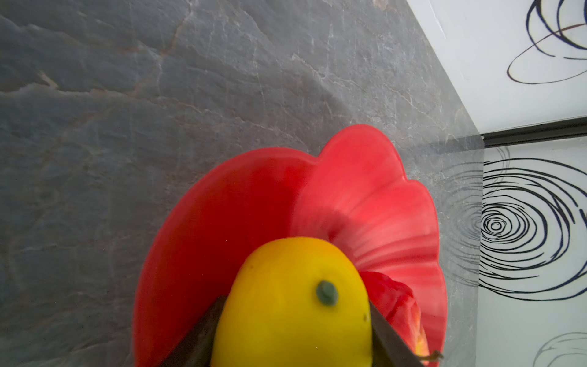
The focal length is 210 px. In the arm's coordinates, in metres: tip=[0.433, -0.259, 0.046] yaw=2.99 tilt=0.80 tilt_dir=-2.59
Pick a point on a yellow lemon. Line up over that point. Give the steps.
Yellow lemon: pixel (295, 286)
Where the gripper would land: (248, 276)
Error right in the picture ≈ -0.014 m, ignoring height (the point only appears right of the landing spot because of the viewpoint)
Error up in the picture ≈ 0.019 m, ignoring height (the point only appears below the landing spot because of the viewpoint)
Picture right, in the arm's axes = (cos(yaw), sin(yaw)) = (cos(2.99), sin(2.99)) = (-0.989, 0.151)
Picture up, in the arm's axes = (-sin(yaw), cos(yaw)) = (-0.151, -0.989)
Move = error right × picture right + error up × picture up = -0.014 × (-0.989, 0.151) + 0.019 × (-0.151, -0.989) = (0.011, -0.021) m
Goal = tip + move = (0.433, -0.259) + (0.011, -0.021) = (0.444, -0.280) m
Length of the move = √(0.011² + (-0.021)²) = 0.024 m
Lined up before the move (within 0.02 m)? 0.024 ≥ 0.02, so no
